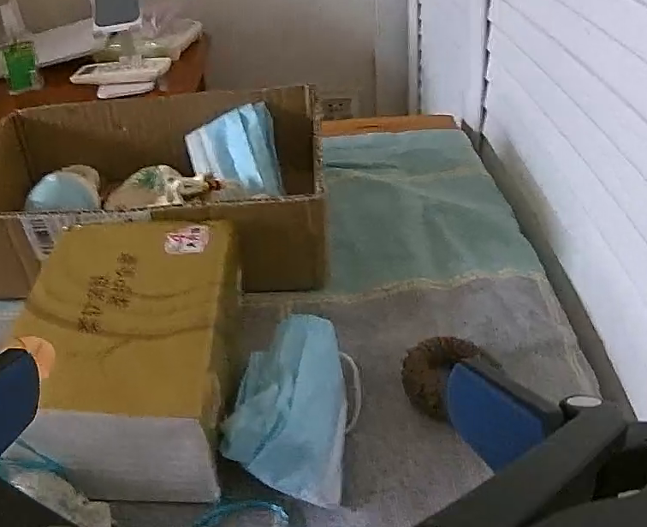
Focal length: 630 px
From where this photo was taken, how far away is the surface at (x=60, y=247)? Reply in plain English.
It's 30.3 cm away.
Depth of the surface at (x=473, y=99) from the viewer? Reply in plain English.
Around 52.0 cm.
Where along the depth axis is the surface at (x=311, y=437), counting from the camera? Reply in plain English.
Depth: 24.4 cm.
